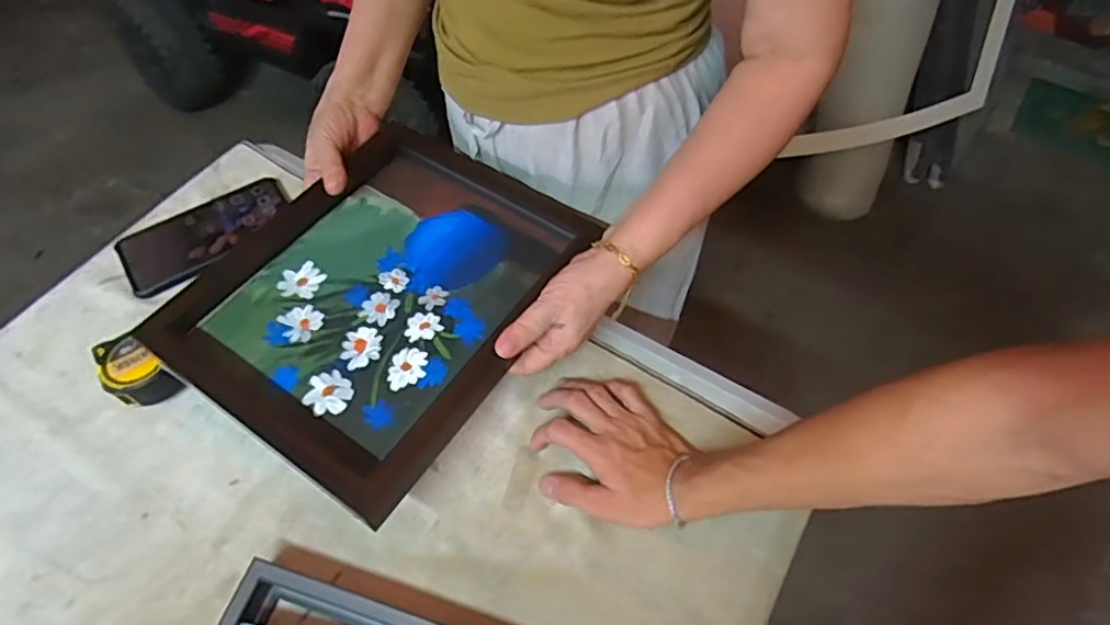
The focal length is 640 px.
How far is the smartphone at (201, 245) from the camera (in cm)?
64.6
